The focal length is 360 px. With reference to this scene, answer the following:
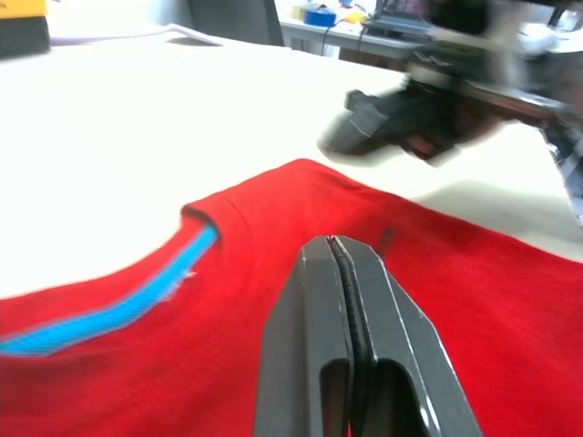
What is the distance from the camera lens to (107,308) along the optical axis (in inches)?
5.80

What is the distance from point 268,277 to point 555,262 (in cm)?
16.8

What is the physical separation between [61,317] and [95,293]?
0.62 inches

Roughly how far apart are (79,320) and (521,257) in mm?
229

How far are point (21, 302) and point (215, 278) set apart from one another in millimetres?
79

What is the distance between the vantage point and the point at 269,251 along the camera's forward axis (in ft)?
0.617

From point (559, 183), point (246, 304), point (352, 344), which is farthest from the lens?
point (559, 183)

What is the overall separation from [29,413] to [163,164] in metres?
0.186

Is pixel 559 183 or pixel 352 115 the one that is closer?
pixel 352 115

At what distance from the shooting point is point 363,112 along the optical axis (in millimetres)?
194

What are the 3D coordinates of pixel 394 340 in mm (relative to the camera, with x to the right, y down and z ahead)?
(18, 21, 60)

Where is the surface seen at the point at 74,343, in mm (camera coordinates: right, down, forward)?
(-80, 47, 132)

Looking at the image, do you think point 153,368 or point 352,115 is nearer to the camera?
point 153,368

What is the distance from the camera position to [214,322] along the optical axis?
0.146 m

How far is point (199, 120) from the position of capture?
1.141 feet

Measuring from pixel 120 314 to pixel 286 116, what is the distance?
28.4 cm

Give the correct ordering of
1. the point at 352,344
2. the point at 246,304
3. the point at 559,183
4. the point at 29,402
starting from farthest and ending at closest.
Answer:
the point at 559,183 → the point at 246,304 → the point at 29,402 → the point at 352,344

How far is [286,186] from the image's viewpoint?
244 millimetres

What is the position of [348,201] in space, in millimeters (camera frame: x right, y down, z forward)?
(38, -11, 234)

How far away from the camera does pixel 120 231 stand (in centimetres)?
19.4

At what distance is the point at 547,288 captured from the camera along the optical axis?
0.189 meters

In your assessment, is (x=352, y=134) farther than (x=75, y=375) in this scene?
Yes

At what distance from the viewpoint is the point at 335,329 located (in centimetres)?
6.2
